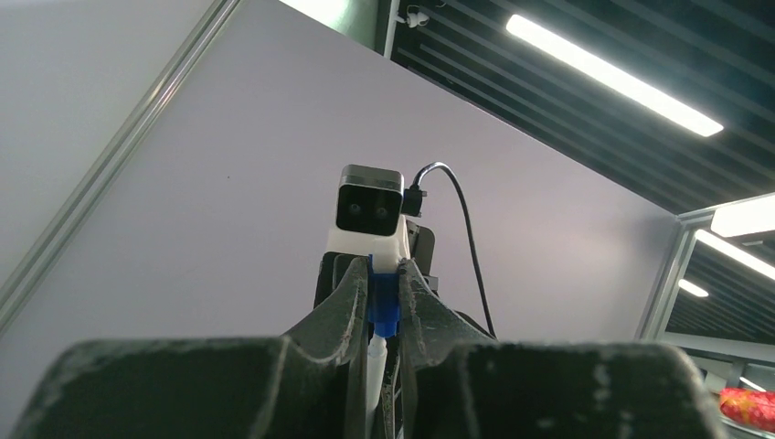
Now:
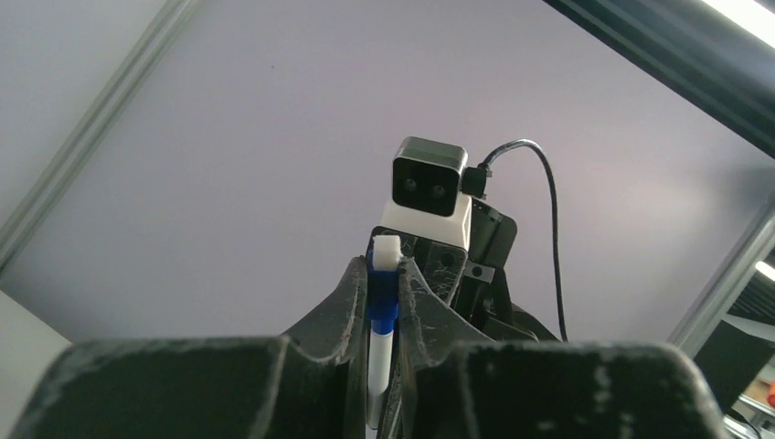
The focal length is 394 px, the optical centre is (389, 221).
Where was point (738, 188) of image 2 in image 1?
[645, 233]
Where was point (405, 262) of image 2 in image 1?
on the gripper
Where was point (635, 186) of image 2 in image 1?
[564, 243]
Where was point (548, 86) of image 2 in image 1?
[476, 167]
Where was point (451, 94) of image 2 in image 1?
hidden
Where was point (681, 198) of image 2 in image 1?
[603, 247]
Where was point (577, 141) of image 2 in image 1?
[508, 211]
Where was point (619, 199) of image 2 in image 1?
[553, 257]
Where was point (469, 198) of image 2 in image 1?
moved
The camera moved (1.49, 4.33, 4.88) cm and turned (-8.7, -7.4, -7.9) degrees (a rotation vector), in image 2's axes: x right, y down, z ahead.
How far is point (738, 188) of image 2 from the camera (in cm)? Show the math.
Same point in image 1: (645, 233)
Lens distortion: small
With the camera's turn undone = (645, 233) rotated by (8.7, 7.4, 7.9) degrees = (724, 214)
Parallax in y = 214 - 188 = 26 px
Pixels from centre = 214 - 221 = -7 px
Depth = (focal length × move down - pixels from centre × move ahead) / parallax = (394 × 4.33 - (-7) × 4.88) / 26 = (1706.02 - (-34.16)) / 26 = 1740.18 / 26 = 66.9 cm
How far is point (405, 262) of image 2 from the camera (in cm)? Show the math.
Same point in image 1: it moves with the camera, so can't triangulate
Depth ≈ 14.1 cm
